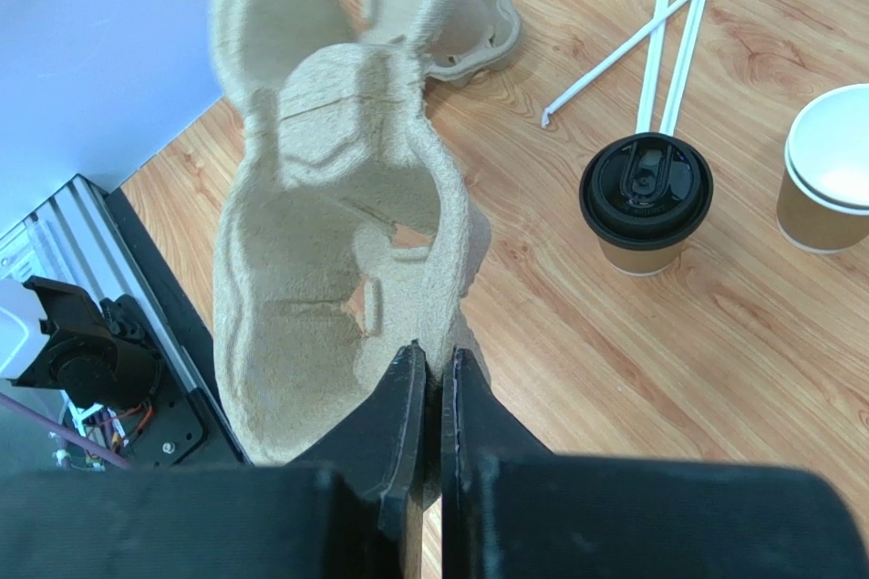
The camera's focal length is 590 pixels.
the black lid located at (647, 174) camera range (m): 0.40
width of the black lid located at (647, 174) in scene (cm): 9
